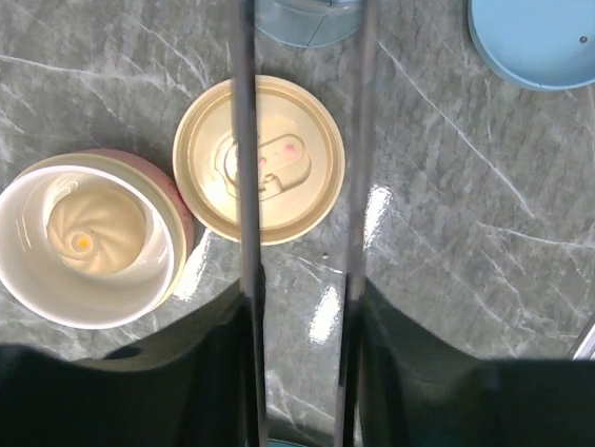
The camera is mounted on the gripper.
how much to nudge the hand left or right for the pale beige ball at column 88, row 237
Reply in plain English.
Estimate: 0.140 m left.
left or right for the pink bowl at column 173, row 200
Reply in plain English.
The answer is left.
How far laterally do the gripper fingers have to travel to be aligned with the beige lid at column 263, row 156? Reply in plain English.
Estimate: 0.039 m left.
Robot self-check: advance 0.041 m in gripper direction; still short of the pale beige ball at column 88, row 237? Reply YES or NO.
YES
